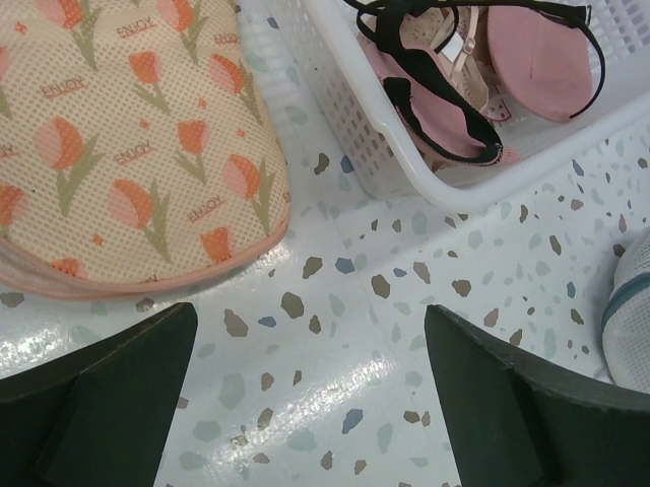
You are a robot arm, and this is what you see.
Left or right: where is the laundry bag located at (x=143, y=166) relative to the jaws? Tell me briefly.
Answer: Looks like left.
Which direction and how far sideways to align the fingertips with the white basket located at (x=319, y=29) (mm)? Tell me briefly.
Answer: Close to 3 mm right.
Advance the TCP 70 mm along its approach direction: would it remain short of the laundry bag located at (x=143, y=166)? Yes or no?
Answer: Yes
In gripper-forward terms, how far away is the white basket located at (x=319, y=29) from the tips (mm)? Tell me briefly.
Answer: Around 142 mm to go.
